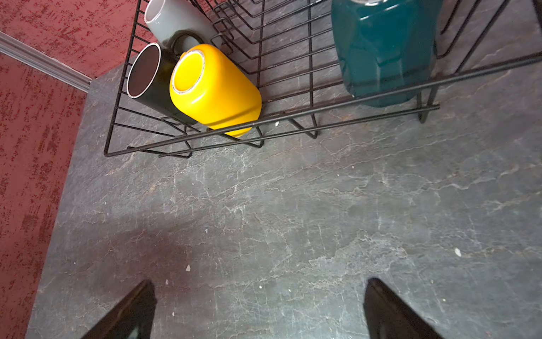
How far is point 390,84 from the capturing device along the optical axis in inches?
8.38

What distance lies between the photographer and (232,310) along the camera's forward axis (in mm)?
309

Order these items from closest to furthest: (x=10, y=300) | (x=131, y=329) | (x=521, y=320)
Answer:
(x=131, y=329), (x=521, y=320), (x=10, y=300)

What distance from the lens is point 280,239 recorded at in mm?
300

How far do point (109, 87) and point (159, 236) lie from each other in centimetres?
48.0

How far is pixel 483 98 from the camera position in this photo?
23.7 cm

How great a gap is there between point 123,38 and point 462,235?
2.505ft

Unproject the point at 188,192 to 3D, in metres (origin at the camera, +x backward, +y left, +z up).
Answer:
(-0.393, 0.139, -0.036)

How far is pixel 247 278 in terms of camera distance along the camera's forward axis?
0.31 metres

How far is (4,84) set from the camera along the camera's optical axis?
1.894 feet

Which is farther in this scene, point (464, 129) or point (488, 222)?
point (464, 129)

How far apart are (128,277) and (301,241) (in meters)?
0.33

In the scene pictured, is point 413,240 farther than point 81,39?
No

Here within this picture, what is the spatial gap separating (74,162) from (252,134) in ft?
1.94

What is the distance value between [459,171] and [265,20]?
341 millimetres

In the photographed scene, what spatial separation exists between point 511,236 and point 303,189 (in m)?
0.18

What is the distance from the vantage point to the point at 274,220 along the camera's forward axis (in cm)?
31.0

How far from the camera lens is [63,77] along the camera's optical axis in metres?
0.68

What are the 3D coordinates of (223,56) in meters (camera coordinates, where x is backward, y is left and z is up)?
(-0.263, 0.055, 0.121)

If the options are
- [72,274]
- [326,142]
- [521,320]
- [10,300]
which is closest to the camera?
[521,320]

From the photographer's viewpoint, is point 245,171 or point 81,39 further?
point 81,39

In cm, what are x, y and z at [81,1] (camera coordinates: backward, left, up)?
(-48.4, 42.0, 34.7)

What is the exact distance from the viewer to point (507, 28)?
0.24 m
